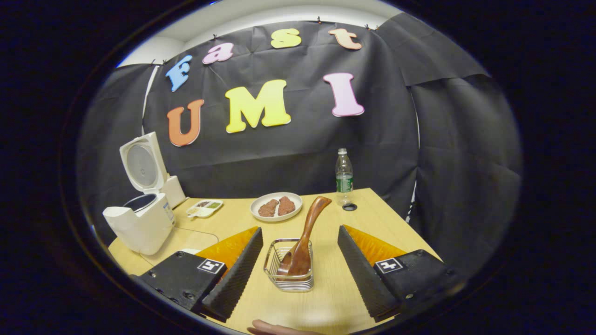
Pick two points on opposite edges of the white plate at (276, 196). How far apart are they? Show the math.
True span ≈ 20.2 cm
Edges: (251, 211), (302, 202)
Span in the image = √((302 - 251)² + (211 - 202)²) = 52 px
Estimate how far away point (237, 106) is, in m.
0.702
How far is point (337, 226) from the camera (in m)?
0.415
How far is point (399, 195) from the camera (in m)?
0.816
